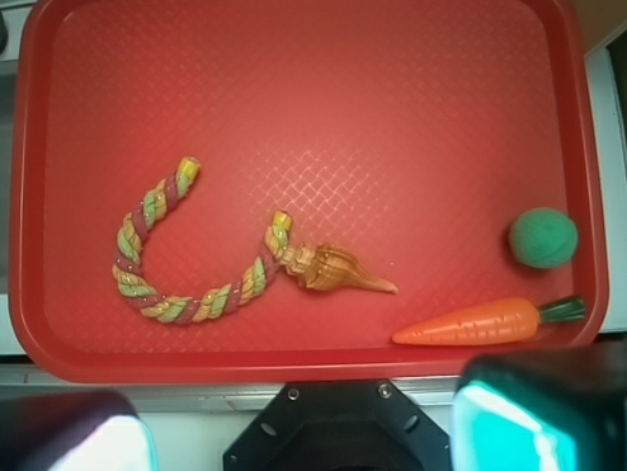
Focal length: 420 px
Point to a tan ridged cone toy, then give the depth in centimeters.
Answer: column 333, row 272, 28.5 cm
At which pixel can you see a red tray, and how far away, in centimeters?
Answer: column 302, row 85, 32.7 cm
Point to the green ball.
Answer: column 542, row 239
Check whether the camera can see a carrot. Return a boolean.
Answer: true
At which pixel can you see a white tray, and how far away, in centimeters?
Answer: I'd need a view that shows the white tray, and this one doesn't.
